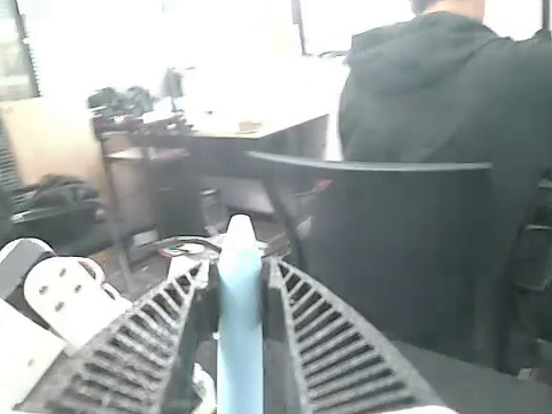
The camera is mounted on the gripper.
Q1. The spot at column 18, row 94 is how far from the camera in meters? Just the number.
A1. 2.74

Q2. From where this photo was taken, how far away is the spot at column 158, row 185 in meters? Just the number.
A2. 2.54

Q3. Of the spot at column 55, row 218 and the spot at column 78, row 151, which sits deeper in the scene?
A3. spot at column 78, row 151

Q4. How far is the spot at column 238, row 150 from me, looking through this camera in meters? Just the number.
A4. 2.38

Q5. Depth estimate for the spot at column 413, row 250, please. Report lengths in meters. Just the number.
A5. 0.78

